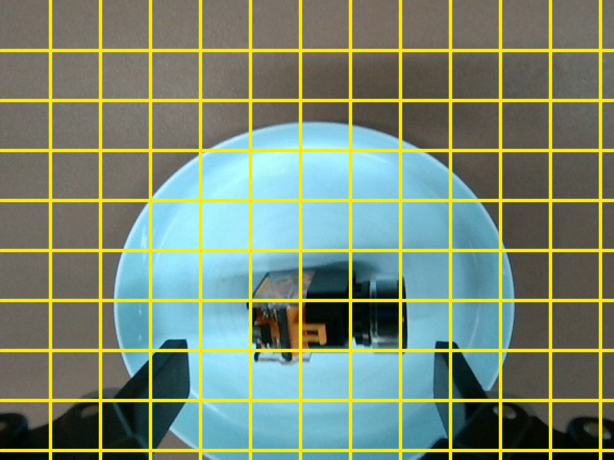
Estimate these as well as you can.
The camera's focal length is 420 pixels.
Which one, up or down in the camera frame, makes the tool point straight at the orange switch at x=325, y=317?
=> up
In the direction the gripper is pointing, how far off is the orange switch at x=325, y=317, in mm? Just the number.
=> 9
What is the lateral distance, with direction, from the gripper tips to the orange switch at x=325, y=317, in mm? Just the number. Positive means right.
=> 6
